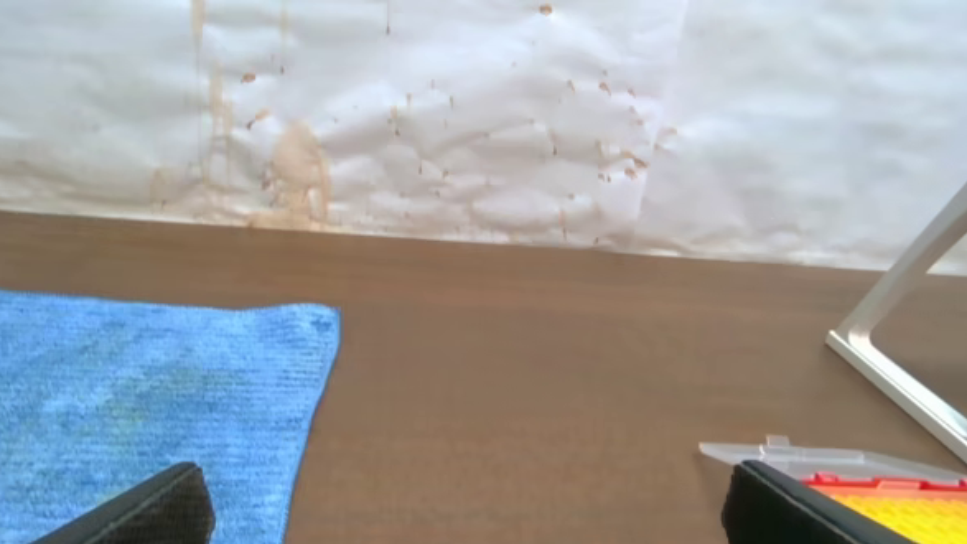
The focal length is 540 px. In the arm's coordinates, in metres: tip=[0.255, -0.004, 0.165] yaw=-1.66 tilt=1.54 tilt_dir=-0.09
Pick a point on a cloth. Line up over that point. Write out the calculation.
Cloth: at (121, 412)
Going straight down, the gripper lands: below the image
Error right in the image ≈ -0.205 m
Error up in the image ≈ 0.177 m
Image right, in the arm's axes = (cos(yaw), sin(yaw)) = (cos(-1.66), sin(-1.66)) = (-0.089, -0.996)
Image up, in the arm's axes = (-sin(yaw), cos(yaw)) = (0.996, -0.089)
Move = error right × image right + error up × image up = -0.205 × (-0.089, -0.996) + 0.177 × (0.996, -0.089) = (0.195, 0.188) m
Target = tip + move = (0.255, -0.004) + (0.195, 0.188) = (0.450, 0.184) m
Length of the move = √(0.195² + 0.188²) = 0.271 m
Already lined up (within 0.02 m)? 0.271 ≥ 0.02, so no
